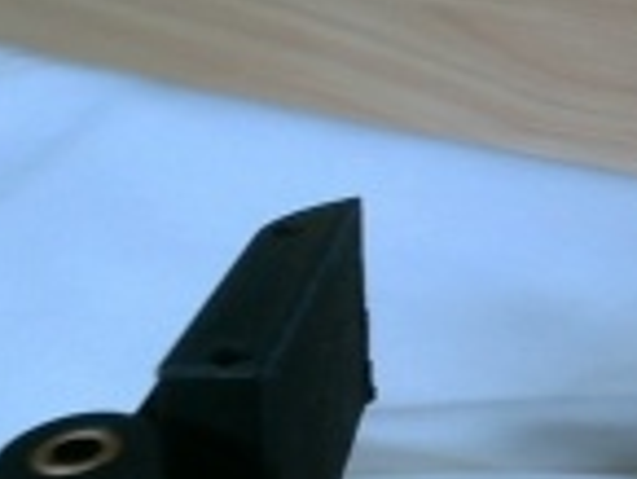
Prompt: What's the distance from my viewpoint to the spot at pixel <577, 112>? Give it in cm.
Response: 22.5 cm.

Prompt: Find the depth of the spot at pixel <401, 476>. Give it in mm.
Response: 182 mm.

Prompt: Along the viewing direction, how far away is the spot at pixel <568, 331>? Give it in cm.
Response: 18.1 cm.

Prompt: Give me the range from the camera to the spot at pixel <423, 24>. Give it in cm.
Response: 26.3 cm.

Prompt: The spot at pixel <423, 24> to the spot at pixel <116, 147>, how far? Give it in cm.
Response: 9.0 cm.

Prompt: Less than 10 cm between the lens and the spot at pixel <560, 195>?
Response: Nope.

